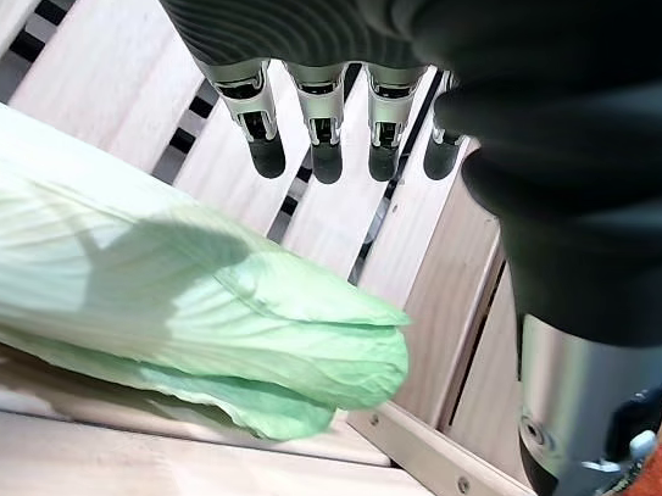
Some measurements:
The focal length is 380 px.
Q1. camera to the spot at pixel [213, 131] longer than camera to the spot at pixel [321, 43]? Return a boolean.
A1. True

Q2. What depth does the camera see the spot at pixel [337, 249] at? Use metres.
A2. ~0.276 meters

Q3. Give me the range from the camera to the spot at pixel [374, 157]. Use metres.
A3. ~0.162 meters

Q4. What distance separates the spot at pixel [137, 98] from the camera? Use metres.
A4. ~0.204 meters

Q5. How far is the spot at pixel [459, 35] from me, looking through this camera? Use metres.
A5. ~0.050 meters

